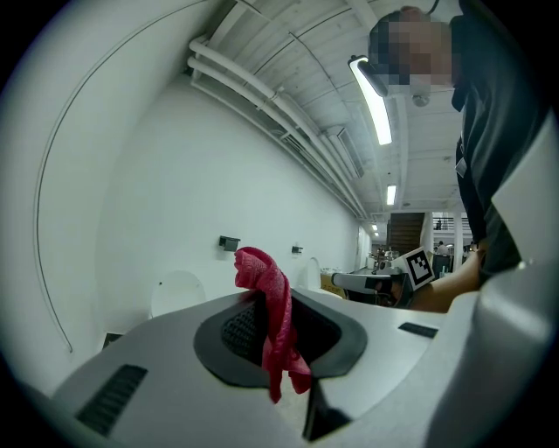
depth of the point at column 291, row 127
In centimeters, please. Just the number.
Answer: 149.9
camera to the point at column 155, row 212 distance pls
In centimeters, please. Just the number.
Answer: 83.6
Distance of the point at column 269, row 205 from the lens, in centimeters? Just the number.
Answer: 165.3
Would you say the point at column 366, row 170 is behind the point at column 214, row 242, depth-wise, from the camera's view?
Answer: Yes.
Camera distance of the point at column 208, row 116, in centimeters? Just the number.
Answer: 110.5
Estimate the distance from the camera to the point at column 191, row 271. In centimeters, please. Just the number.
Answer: 99.6
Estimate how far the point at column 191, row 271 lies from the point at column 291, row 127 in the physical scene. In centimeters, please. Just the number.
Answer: 200.1
